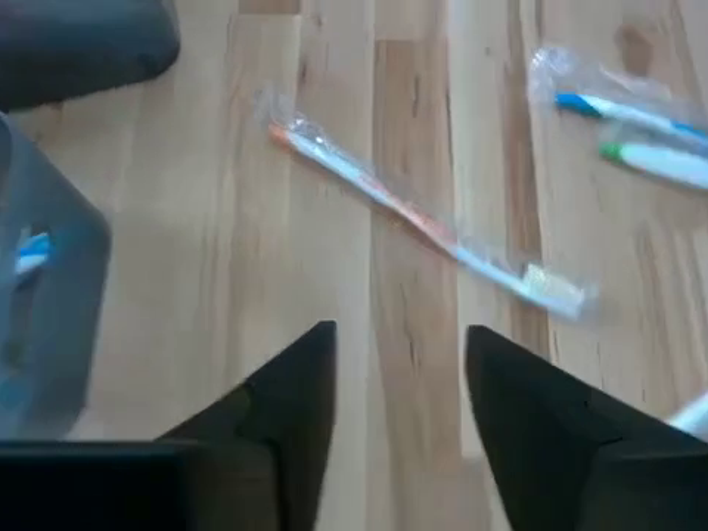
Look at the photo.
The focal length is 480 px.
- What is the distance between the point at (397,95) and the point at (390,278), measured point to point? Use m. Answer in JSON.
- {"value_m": 0.109}
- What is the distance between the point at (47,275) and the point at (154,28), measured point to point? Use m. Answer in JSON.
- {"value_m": 0.148}
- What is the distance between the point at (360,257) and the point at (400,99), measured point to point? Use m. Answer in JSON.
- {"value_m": 0.097}
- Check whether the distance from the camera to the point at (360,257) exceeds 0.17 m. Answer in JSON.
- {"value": true}
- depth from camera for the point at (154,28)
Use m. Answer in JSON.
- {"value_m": 0.263}
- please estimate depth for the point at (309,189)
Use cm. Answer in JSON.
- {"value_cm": 25.9}
